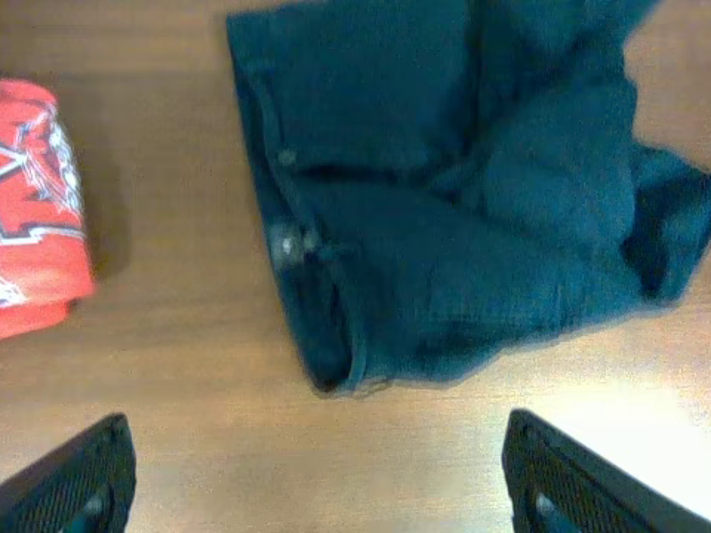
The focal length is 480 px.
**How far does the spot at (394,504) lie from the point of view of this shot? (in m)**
About 0.441 metres

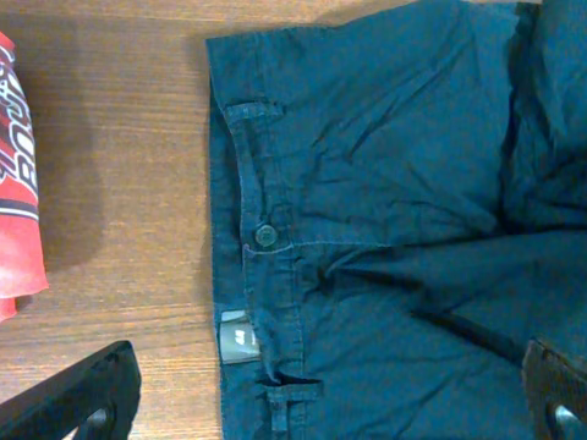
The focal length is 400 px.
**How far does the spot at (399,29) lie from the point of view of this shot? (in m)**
About 0.329 metres

